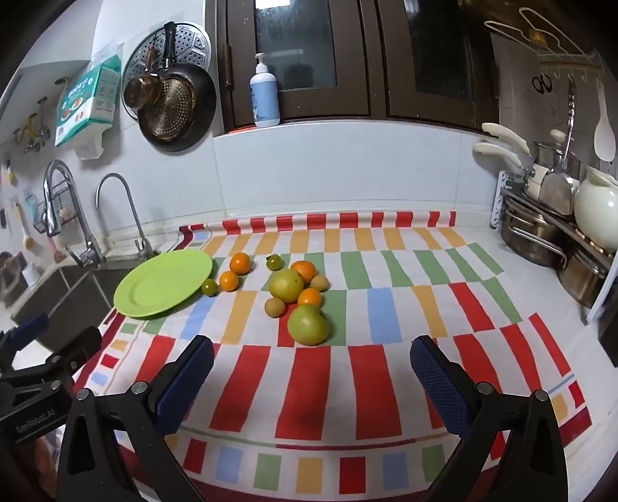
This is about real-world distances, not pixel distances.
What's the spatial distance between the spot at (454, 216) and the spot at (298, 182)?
approx. 15.7 in
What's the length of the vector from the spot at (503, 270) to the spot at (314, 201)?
approx. 17.2 in
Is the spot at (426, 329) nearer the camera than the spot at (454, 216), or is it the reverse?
the spot at (426, 329)
